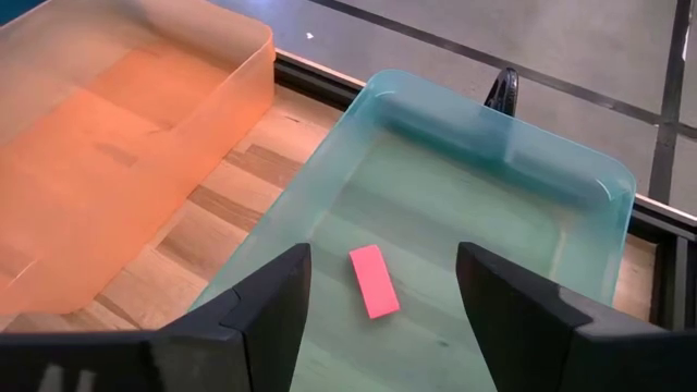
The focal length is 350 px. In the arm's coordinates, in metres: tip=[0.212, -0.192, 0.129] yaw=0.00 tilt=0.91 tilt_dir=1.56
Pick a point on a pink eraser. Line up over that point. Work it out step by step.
Pink eraser: pixel (371, 280)
Spot straight below the gripper: (369, 340)
Error right in the picture: about 0.002 m
Error up in the picture: about 0.037 m
Picture right, in the arm's axes = (cos(yaw), sin(yaw)) = (cos(0.00), sin(0.00)) = (1.000, 0.000)
Picture up, in the arm's axes = (-sin(yaw), cos(yaw)) = (0.000, 1.000)
Move = error right * picture right + error up * picture up = 0.002 * (1.000, 0.000) + 0.037 * (0.000, 1.000) = (0.002, 0.037) m
Target = tip + move = (0.212, -0.192) + (0.002, 0.037) = (0.214, -0.155) m
Distance to move = sqrt(0.002^2 + 0.037^2) = 0.037 m
Lined up before the move (within 0.02 m)? 0.037 >= 0.02, so no
